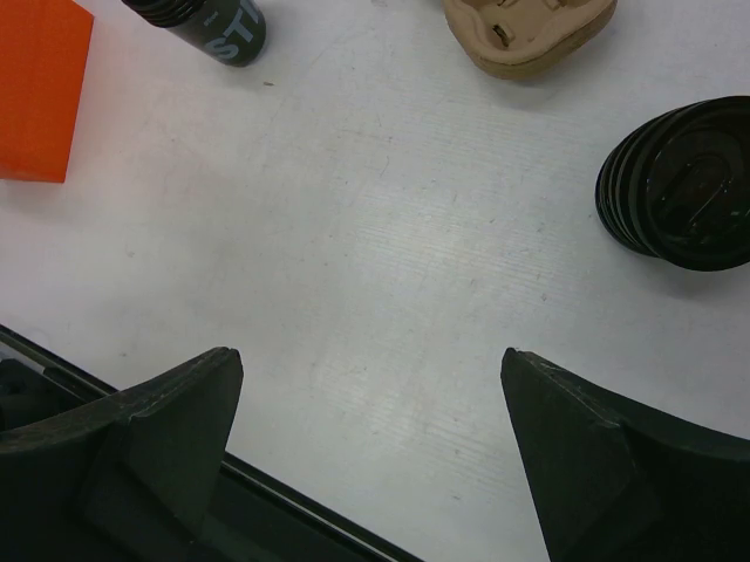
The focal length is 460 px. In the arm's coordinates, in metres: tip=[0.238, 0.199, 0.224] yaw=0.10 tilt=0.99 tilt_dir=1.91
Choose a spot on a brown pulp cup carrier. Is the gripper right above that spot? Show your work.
Brown pulp cup carrier: pixel (511, 38)
Where the gripper would land: (468, 325)
Gap right in the picture ≈ 0.040 m
Gap up in the picture ≈ 0.216 m
Picture right, in the arm's axes = (cos(yaw), sin(yaw)) = (cos(0.10), sin(0.10)) = (0.995, 0.100)
Picture up, in the arm's axes = (-sin(yaw), cos(yaw)) = (-0.100, 0.995)
Move = gap right * picture right + gap up * picture up = 0.040 * (0.995, 0.100) + 0.216 * (-0.100, 0.995) = (0.018, 0.219) m
Goal = tip + move = (0.238, 0.199) + (0.018, 0.219) = (0.256, 0.418) m
Length of the move = sqrt(0.018^2 + 0.219^2) = 0.220 m
Lined up (within 0.02 m)? 0.220 >= 0.02, so no
